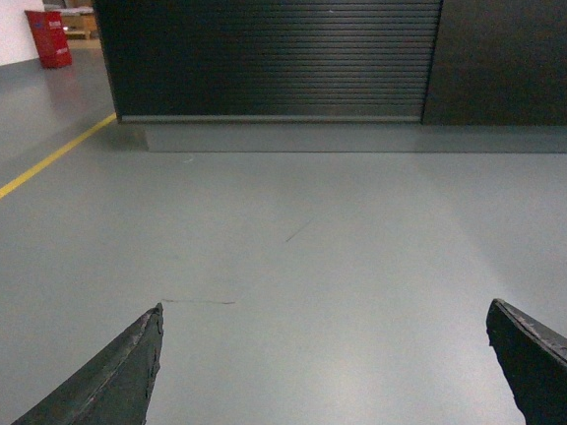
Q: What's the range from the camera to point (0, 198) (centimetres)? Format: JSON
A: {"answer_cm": 155.5}
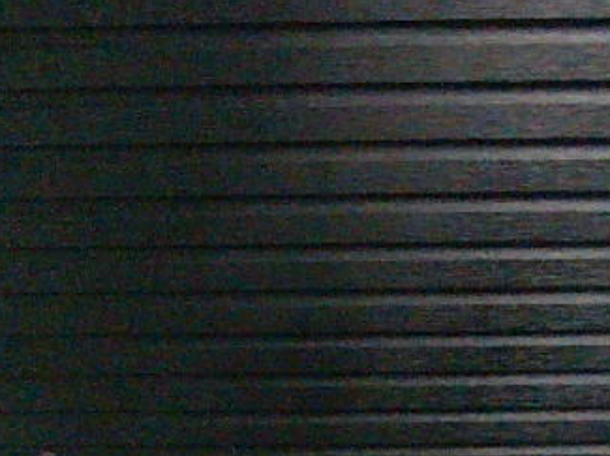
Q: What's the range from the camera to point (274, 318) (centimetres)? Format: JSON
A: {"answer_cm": 33.1}
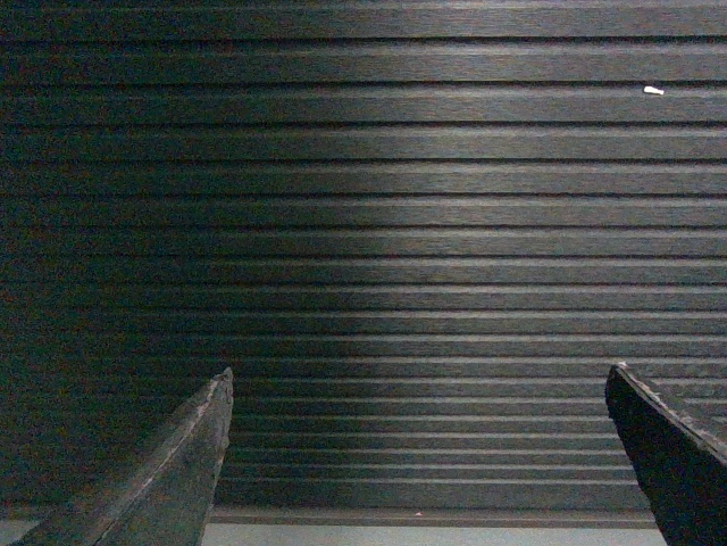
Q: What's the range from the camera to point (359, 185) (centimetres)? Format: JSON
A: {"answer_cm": 29.5}
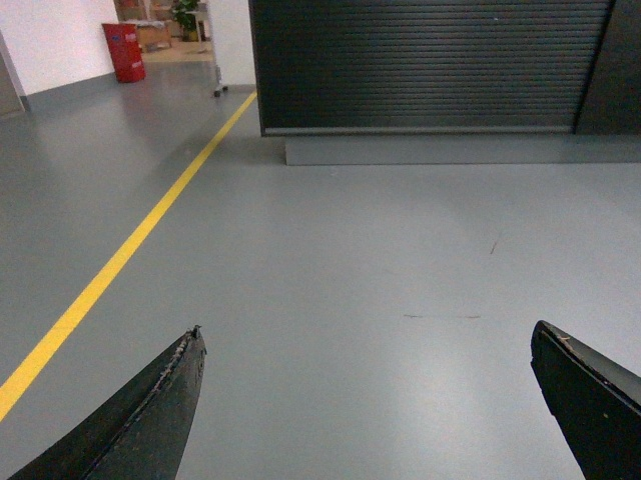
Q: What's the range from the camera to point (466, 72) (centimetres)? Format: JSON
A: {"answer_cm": 157.8}
